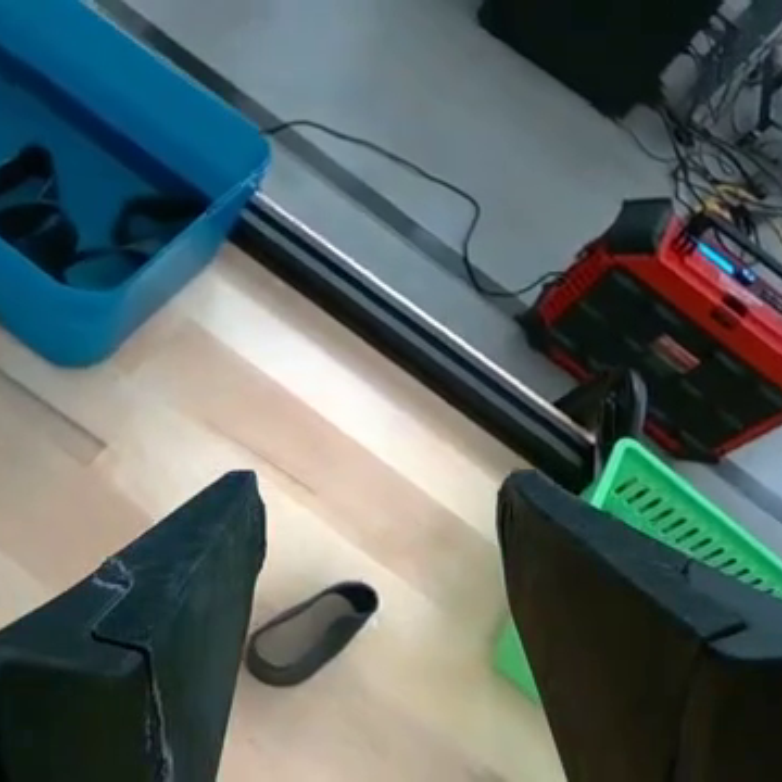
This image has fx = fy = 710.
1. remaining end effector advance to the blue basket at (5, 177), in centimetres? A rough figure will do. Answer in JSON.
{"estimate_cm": 23}
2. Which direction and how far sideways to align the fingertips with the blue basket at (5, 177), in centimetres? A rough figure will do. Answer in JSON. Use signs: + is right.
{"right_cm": -15}
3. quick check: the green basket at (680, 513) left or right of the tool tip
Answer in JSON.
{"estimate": "right"}
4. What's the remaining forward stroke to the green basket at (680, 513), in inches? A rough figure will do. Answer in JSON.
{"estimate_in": 7}
